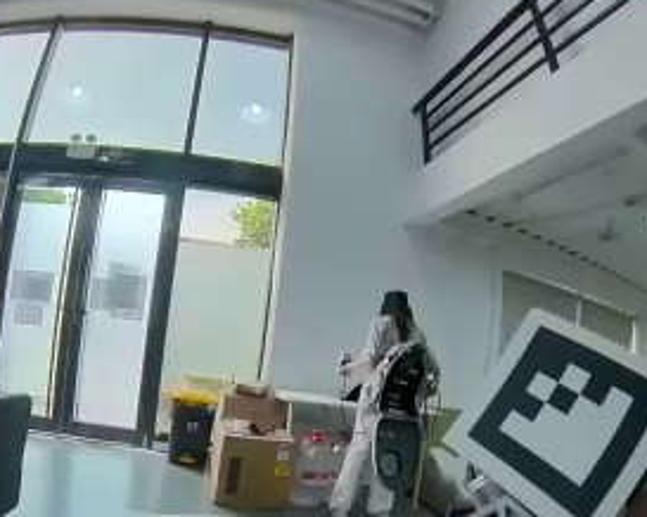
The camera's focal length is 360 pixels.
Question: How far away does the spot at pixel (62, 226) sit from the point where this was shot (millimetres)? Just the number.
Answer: 2613

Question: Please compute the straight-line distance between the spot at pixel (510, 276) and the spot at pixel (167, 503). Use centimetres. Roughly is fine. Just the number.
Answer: 380

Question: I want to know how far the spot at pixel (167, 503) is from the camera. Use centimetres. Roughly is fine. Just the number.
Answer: 160

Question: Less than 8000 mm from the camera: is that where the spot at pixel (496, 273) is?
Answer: yep

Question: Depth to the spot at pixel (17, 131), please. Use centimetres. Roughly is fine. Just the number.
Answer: 263

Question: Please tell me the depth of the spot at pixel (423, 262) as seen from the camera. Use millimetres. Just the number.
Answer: 3430

